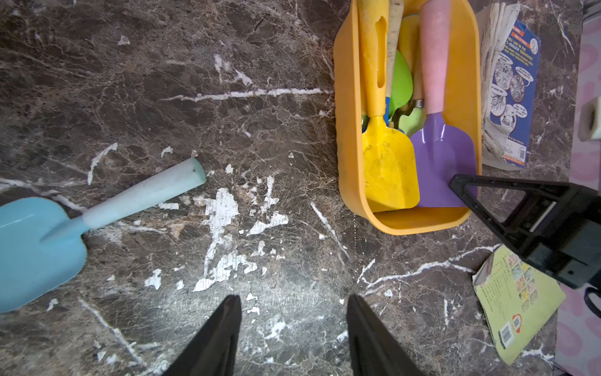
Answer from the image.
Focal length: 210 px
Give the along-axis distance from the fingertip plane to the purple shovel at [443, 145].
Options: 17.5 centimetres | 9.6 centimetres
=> 17.5 centimetres
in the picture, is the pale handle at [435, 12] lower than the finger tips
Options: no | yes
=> no
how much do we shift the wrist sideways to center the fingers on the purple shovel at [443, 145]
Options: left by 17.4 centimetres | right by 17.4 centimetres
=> right by 17.4 centimetres
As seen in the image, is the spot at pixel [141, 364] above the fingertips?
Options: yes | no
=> no
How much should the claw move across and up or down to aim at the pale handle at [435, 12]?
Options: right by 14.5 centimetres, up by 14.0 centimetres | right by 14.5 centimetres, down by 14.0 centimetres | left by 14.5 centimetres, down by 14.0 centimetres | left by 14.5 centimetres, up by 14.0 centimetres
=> right by 14.5 centimetres, up by 14.0 centimetres
